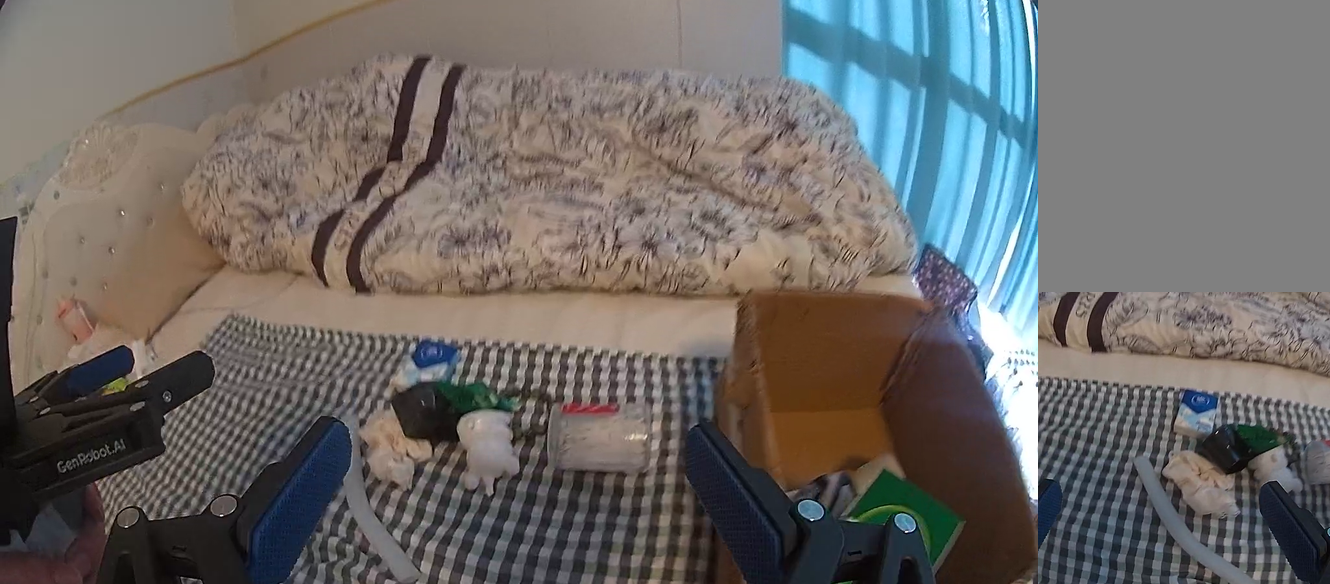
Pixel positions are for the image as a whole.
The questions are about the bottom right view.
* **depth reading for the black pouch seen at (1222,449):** 27.2 centimetres
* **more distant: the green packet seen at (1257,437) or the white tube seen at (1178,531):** the green packet
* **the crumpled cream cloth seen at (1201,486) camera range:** 26.7 centimetres
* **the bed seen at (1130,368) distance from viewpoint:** 42.9 centimetres
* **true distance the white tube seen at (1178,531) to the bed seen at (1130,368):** 30.8 centimetres
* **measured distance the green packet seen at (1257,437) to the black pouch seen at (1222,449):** 5.0 centimetres
